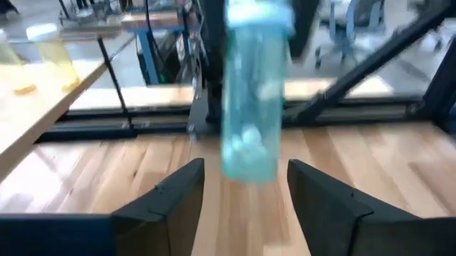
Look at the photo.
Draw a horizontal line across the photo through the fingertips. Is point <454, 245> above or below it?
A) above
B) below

B) below

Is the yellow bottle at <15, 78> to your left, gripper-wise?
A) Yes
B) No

A) Yes

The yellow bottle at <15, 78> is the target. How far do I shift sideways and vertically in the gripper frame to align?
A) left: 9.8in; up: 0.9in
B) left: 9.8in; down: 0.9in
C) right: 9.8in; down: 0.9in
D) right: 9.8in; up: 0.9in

A) left: 9.8in; up: 0.9in

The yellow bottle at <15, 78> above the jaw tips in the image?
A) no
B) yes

B) yes

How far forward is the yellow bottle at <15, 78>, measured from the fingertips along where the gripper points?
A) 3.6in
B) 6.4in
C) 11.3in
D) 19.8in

B) 6.4in

